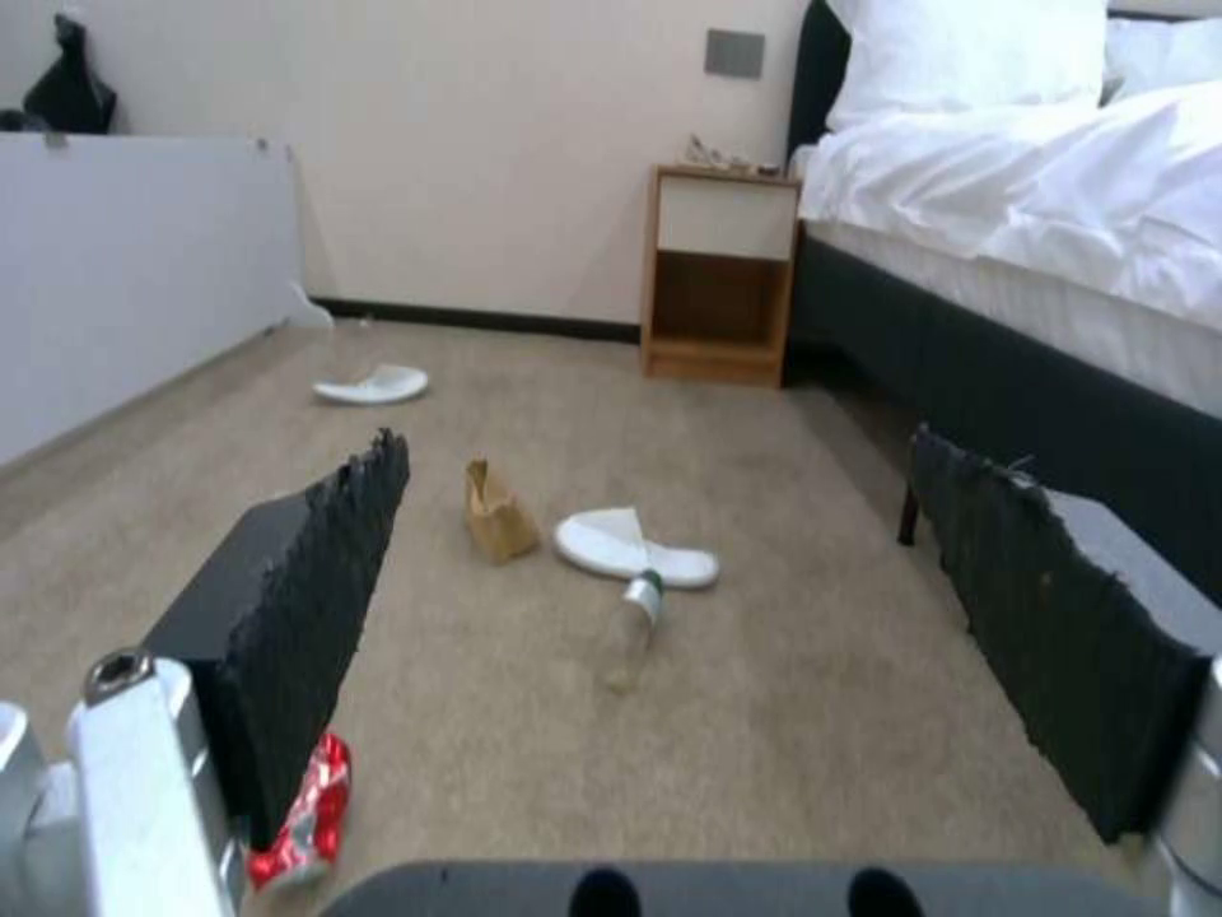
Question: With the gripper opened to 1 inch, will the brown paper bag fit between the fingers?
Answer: Nope.

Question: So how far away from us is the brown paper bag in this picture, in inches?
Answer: I'd say 37.4 inches.

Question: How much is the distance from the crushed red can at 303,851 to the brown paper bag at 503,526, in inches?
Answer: approx 18.7 inches

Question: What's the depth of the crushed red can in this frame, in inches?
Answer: 20.4 inches from the camera.

